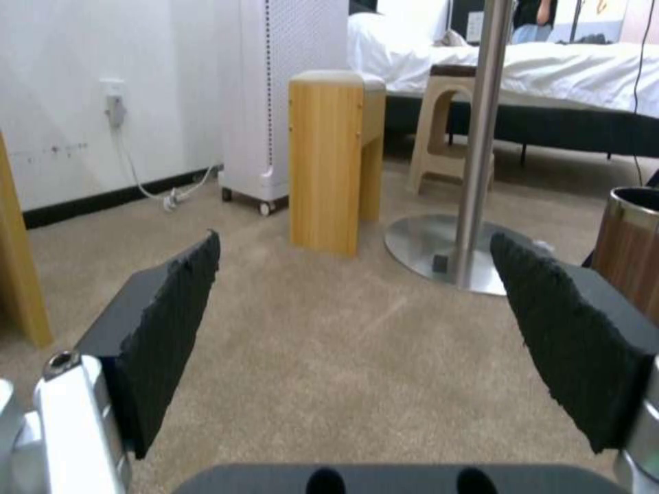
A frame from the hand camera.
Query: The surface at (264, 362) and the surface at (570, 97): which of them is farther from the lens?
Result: The surface at (570, 97), by depth.
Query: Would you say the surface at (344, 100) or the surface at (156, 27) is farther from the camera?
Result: That would be the surface at (156, 27).
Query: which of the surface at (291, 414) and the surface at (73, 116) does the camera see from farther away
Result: That's the surface at (73, 116).
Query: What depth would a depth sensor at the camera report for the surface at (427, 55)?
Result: The depth is 2.10 metres.
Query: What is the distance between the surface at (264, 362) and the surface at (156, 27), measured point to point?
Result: Straight line: 1.34 metres.
